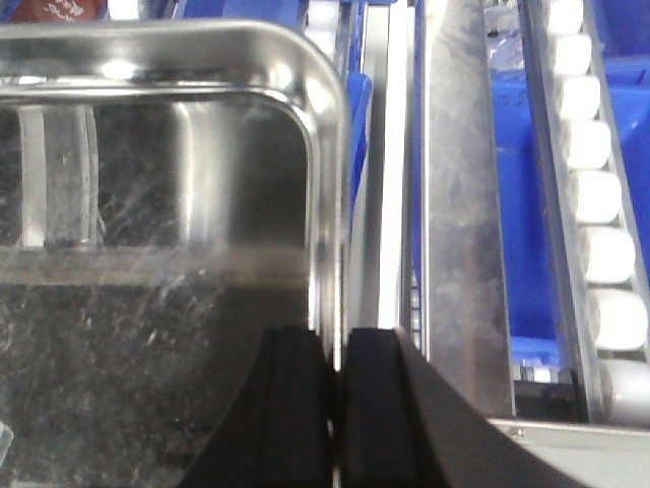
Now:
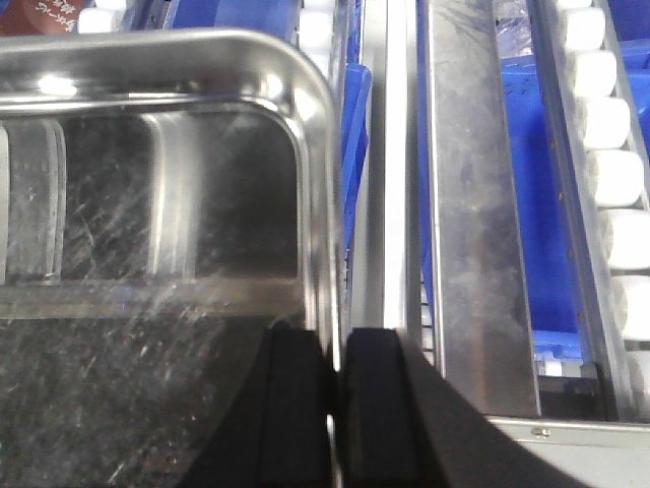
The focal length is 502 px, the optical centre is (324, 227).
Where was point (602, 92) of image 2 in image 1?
[586, 115]
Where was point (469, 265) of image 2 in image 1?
[455, 276]
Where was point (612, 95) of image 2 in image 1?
[596, 118]
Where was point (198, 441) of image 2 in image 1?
[198, 422]
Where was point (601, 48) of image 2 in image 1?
[587, 73]
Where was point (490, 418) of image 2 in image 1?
hidden
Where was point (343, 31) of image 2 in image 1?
[345, 47]
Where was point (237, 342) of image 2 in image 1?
[235, 334]
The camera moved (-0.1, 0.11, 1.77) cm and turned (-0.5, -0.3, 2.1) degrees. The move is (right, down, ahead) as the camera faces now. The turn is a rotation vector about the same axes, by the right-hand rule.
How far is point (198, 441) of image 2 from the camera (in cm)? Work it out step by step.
Match in image 1: (198, 422)
Lens distortion: small
Corrected for the turn = (198, 422) rotated by (0.5, 0.3, -2.1) degrees = (208, 421)
Shift in y = 421 - 441 = -20 px
Pixels from centre = 421 - 227 = 194 px
Depth = (focal length * move down - pixels from centre * move ahead) / shift = (502 * 0.11 - 194 * 1.77) / (-20) = (55.22 - 343.38) / (-20) = -288.16 / (-20) = 14.4 cm
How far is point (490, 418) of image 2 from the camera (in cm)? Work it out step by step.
Match in image 1: hidden, so can't triangulate
Depth ~ 20.4 cm
